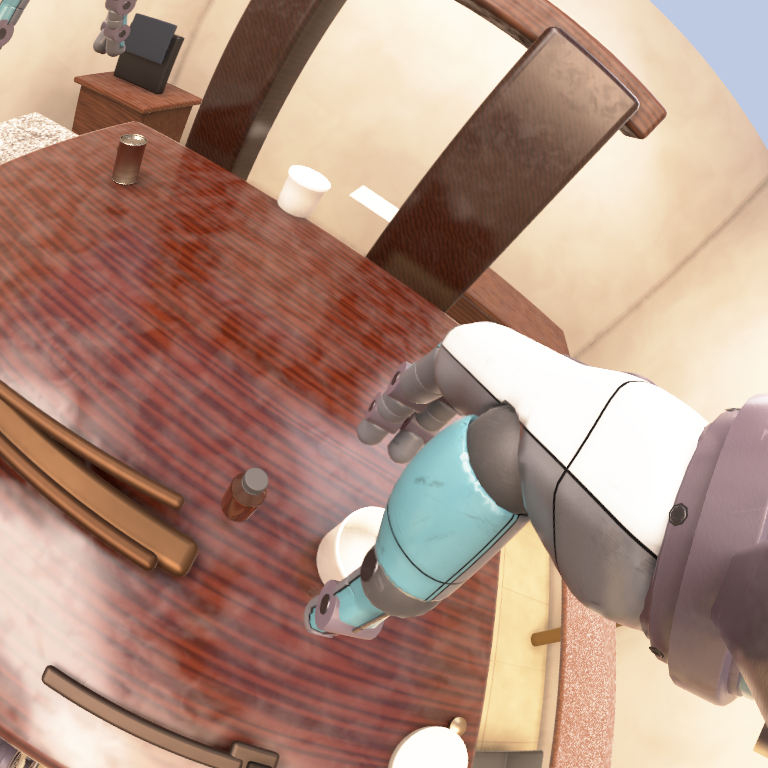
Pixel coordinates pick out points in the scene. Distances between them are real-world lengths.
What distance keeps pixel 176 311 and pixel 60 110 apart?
2.125 metres

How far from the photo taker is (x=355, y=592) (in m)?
0.130

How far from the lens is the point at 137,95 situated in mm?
1131

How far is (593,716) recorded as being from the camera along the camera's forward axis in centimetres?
47.2

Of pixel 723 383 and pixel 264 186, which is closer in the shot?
pixel 723 383

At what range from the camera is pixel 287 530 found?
415 millimetres

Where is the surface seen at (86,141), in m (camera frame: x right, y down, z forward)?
(-0.673, -0.548, 0.574)

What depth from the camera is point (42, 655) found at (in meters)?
0.188

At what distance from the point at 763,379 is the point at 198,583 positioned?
2078 mm

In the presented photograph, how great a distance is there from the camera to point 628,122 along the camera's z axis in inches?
25.20

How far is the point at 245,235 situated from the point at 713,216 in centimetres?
273.0

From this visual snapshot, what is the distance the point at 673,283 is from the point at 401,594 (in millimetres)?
2781

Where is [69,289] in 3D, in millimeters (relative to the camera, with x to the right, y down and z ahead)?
(-436, -131, 405)

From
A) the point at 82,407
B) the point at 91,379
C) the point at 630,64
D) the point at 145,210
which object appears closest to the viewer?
the point at 82,407

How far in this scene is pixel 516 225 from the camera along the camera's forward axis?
0.862 m

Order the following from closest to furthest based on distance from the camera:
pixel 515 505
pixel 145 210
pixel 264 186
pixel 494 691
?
pixel 515 505, pixel 145 210, pixel 494 691, pixel 264 186

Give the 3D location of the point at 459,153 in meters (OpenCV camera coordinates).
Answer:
(0.175, -0.534, 0.782)

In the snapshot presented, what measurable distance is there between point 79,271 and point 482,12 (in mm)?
996

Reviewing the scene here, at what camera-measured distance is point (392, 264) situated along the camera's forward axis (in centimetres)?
101.0

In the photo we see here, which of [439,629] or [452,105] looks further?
[452,105]

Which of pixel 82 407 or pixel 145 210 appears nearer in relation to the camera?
pixel 82 407

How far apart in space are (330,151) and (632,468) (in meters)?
2.566

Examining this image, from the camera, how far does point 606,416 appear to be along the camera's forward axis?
7.2cm
